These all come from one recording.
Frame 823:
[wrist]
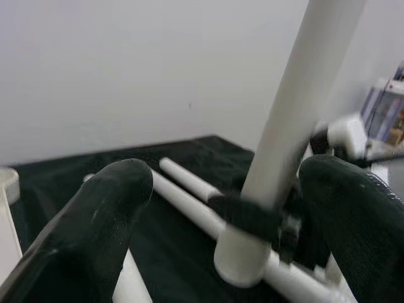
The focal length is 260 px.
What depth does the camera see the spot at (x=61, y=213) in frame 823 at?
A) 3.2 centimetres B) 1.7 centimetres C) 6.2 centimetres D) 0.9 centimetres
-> C
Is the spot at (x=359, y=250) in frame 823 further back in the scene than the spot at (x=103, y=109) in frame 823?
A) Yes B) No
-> B
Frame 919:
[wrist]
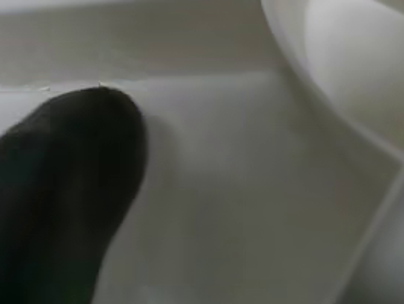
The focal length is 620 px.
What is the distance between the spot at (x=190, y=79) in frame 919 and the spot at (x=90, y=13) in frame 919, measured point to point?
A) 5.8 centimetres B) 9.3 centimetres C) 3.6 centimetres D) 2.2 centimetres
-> D
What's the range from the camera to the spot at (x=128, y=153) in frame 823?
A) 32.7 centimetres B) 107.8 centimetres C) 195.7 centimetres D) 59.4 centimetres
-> D
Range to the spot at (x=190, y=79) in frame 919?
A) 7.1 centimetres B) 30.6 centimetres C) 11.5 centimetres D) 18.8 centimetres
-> C
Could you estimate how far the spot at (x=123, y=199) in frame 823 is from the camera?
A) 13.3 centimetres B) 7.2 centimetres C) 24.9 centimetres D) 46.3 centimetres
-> B
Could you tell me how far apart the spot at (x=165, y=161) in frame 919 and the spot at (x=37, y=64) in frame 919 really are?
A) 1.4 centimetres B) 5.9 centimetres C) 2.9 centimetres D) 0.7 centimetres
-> C
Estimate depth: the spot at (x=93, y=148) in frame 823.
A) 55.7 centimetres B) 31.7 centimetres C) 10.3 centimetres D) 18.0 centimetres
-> A
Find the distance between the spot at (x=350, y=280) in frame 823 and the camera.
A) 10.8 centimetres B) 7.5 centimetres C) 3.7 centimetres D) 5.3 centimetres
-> B
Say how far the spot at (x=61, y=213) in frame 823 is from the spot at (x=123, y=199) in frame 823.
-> 1.6 centimetres
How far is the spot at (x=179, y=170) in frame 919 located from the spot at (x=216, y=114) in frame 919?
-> 1.2 centimetres
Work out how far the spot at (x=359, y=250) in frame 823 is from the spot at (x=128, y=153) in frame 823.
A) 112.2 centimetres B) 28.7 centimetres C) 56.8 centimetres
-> C
